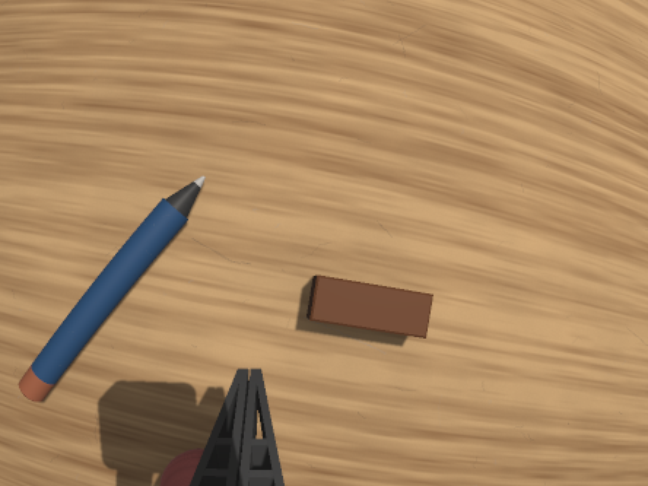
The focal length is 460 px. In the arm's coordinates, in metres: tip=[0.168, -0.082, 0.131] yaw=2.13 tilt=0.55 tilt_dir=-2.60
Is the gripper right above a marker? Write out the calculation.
Marker: at (108, 291)
Where the gripper would land: (262, 343)
Gap right in the picture ≈ -0.070 m
Gap up in the picture ≈ 0.025 m
Picture right, in the arm's axes = (cos(yaw), sin(yaw)) = (cos(2.13), sin(2.13)) = (-0.531, 0.848)
Picture up, in the arm's axes = (-sin(yaw), cos(yaw)) = (-0.848, -0.531)
Move = gap right × picture right + gap up × picture up = -0.070 × (-0.531, 0.848) + 0.025 × (-0.848, -0.531) = (0.016, -0.073) m
New position = tip + move = (0.168, -0.082) + (0.016, -0.073) = (0.184, -0.155) m
Length of the move = √(0.016² + (-0.073)²) = 0.075 m
Lined up (within 0.02 m)? 0.075 ≥ 0.02, so no
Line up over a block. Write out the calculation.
Block: at (369, 307)
Where the gripper would land: (262, 343)
Gap right in the picture ≈ 0.047 m
Gap up in the picture ≈ 0.018 m
Picture right, in the arm's axes = (cos(yaw), sin(yaw)) = (cos(2.13), sin(2.13)) = (-0.531, 0.848)
Picture up, in the arm's axes = (-sin(yaw), cos(yaw)) = (-0.848, -0.531)
Move = gap right × picture right + gap up × picture up = 0.047 × (-0.531, 0.848) + 0.018 × (-0.848, -0.531) = (-0.040, 0.030) m
New position = tip + move = (0.168, -0.082) + (-0.040, 0.030) = (0.128, -0.052) m
Length of the move = √((-0.040)² + 0.030²) = 0.050 m
Lined up already (within 0.02 m)? 0.050 ≥ 0.02, so no
